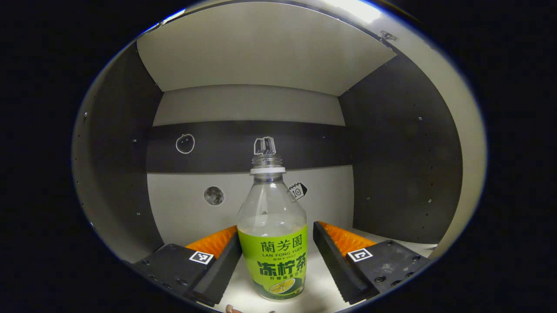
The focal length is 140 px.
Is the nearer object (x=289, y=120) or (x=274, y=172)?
(x=274, y=172)

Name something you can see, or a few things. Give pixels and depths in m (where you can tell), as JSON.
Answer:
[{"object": "cabinet shelf", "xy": [243, 296]}, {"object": "bottle", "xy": [273, 243], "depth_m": 0.083}]

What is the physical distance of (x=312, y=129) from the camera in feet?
0.978

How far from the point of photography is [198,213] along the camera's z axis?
0.726 ft

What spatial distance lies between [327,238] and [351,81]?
0.373 meters

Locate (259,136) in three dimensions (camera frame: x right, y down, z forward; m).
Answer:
(-0.037, -0.049, 0.266)

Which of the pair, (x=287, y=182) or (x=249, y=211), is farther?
(x=287, y=182)

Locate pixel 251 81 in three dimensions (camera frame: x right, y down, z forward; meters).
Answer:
(-0.062, -0.202, 0.274)

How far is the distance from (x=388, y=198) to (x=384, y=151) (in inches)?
4.36

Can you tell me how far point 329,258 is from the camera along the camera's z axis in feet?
0.254

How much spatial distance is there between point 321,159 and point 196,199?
0.276m

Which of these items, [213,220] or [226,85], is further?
[226,85]

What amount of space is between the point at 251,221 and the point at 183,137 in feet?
0.783

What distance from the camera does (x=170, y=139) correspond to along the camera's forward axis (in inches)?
8.74

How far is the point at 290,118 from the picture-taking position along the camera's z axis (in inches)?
11.46

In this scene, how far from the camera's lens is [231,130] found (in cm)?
25.5

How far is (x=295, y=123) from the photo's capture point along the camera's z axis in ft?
0.951

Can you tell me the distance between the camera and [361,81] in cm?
25.0
